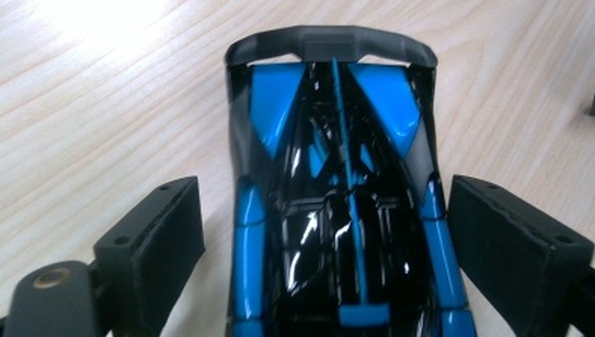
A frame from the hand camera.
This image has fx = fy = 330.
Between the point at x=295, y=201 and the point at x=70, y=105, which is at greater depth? the point at x=70, y=105
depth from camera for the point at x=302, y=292 approximately 0.074 m
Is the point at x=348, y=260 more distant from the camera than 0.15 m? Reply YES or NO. NO
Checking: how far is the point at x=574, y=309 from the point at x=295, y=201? approximately 0.059 m
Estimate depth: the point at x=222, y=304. approximately 0.103 m
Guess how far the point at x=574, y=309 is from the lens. approximately 0.061 m
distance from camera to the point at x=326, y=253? approximately 0.076 m
